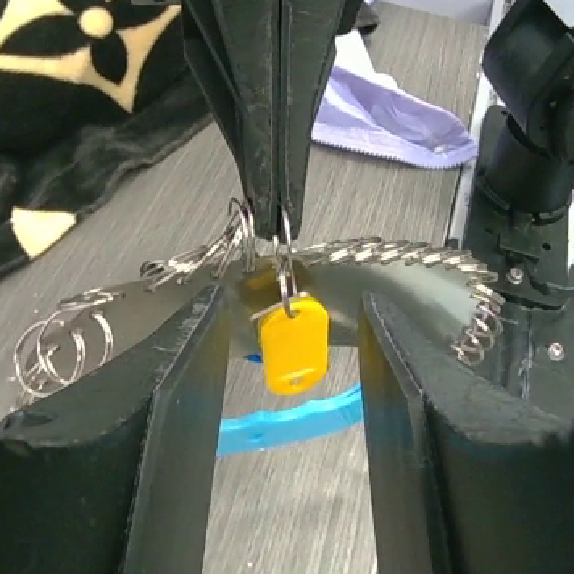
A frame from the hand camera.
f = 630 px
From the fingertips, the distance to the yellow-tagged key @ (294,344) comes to 0.051m.
